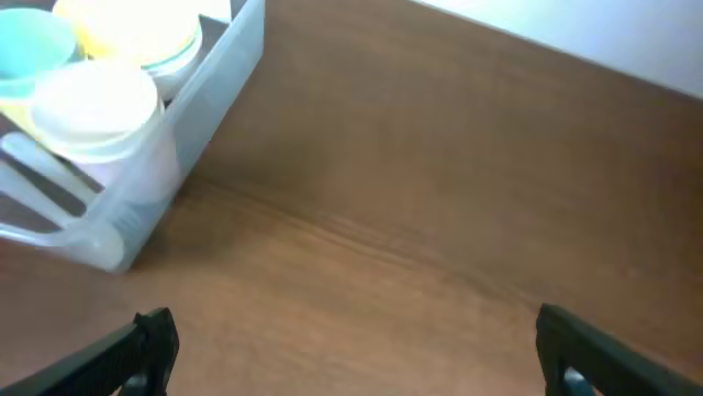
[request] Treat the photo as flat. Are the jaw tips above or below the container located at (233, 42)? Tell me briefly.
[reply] In the photo, the jaw tips are below the container located at (233, 42).
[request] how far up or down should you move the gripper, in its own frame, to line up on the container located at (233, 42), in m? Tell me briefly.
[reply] Go 0.065 m up.
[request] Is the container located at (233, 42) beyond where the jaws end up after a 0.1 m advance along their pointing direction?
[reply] Yes.
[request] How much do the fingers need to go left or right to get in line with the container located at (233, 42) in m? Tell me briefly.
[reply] Probably 0.110 m left.
